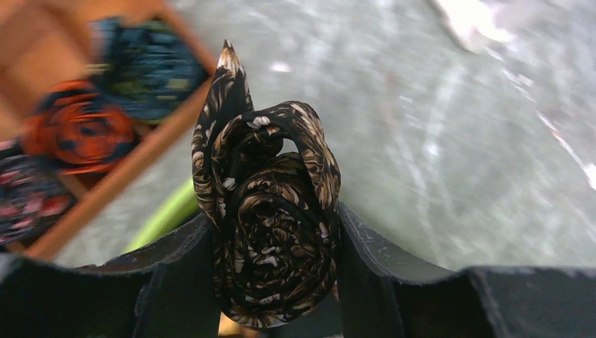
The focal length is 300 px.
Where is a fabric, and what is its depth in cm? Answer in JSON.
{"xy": [79, 137], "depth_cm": 27.6}
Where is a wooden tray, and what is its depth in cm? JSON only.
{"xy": [44, 24], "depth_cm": 30.5}
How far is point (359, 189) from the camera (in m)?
0.328
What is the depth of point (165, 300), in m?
0.064
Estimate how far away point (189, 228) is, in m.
0.102
